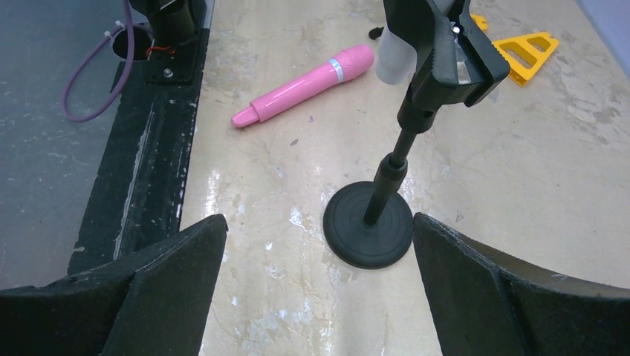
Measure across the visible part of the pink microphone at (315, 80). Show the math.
True size ≈ 23.4 cm
Opposite edges: (231, 122), (372, 52)
Apparent size = √((372 − 231)² + (122 − 52)²) = 157 px
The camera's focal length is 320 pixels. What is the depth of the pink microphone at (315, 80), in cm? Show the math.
Distance from the camera = focal length × true size / apparent size = 320 × 23.4 / 157 = 47.7 cm
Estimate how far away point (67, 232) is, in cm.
37.3
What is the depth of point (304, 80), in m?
0.461
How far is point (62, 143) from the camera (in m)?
0.429
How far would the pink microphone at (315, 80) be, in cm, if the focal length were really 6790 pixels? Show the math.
Distance from the camera = focal length × true size / apparent size = 6790 × 23.4 / 157 = 1012.0 cm
